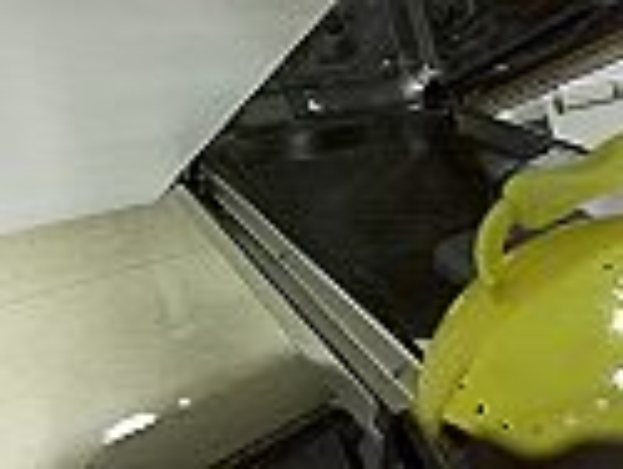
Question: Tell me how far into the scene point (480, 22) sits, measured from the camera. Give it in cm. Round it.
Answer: Approx. 77 cm.

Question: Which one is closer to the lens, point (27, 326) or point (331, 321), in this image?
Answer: Point (331, 321).

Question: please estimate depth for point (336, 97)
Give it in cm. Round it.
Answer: Approx. 84 cm.

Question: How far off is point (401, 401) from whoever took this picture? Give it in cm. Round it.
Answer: Approx. 32 cm.

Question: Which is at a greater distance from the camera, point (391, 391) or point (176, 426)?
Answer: Point (176, 426).

